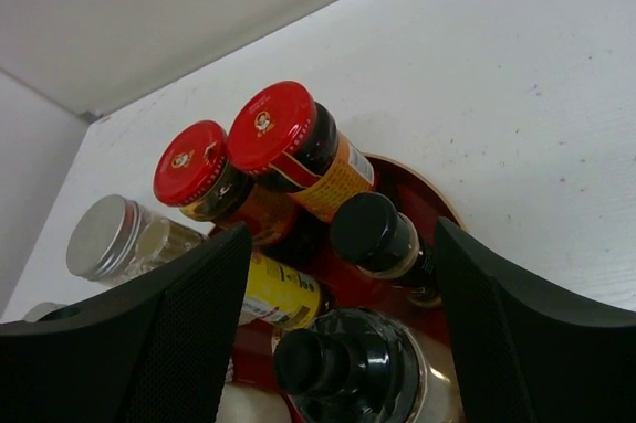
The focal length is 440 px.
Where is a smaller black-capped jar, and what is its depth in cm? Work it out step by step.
Location: (372, 235)
Edges: (375, 278), (412, 222)
Size in the image = sqrt((412 - 375)^2 + (278 - 222)^2) = 67 px
Physical size: about 3.7 cm
Depth = focal length * physical size / size in the image = 440 * 3.7 / 67 = 24.3 cm
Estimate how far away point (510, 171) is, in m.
0.322
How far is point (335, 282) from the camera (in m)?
0.351
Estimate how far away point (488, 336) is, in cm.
8.9
